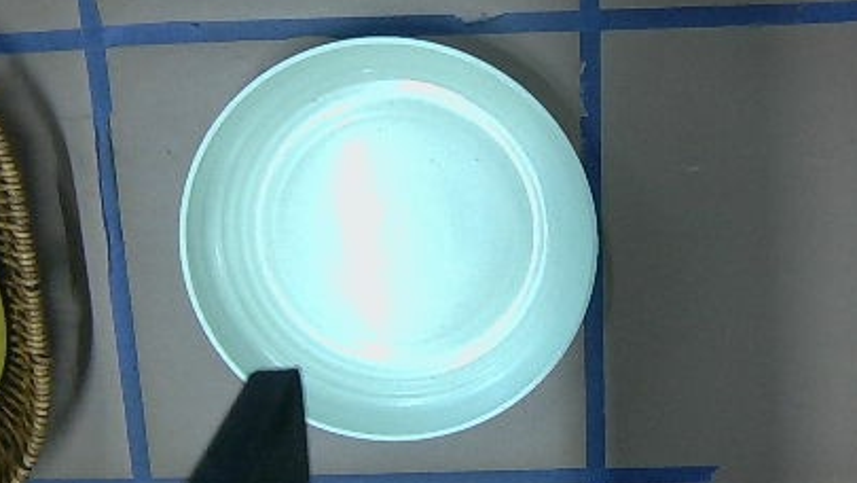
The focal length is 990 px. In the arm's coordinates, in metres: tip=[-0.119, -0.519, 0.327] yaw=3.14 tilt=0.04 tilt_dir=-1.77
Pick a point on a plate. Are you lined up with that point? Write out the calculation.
Plate: pixel (388, 221)
Spot straight below the gripper: (563, 128)
Error right in the picture ≈ -0.086 m
Error up in the picture ≈ -0.047 m
Picture right, in the arm's axes = (cos(yaw), sin(yaw)) = (cos(3.14), sin(3.14)) = (-1.000, 0.002)
Picture up, in the arm's axes = (-sin(yaw), cos(yaw)) = (-0.002, -1.000)
Move = error right × picture right + error up × picture up = -0.086 × (-1.000, 0.002) + (-0.047) × (-0.002, -1.000) = (0.086, 0.047) m
Goal = tip + move = (-0.119, -0.519) + (0.086, 0.047) = (-0.033, -0.472) m
Distance to move = √(0.086² + 0.047²) = 0.098 m
Lined up (within 0.02 m)? 0.098 ≥ 0.02, so no
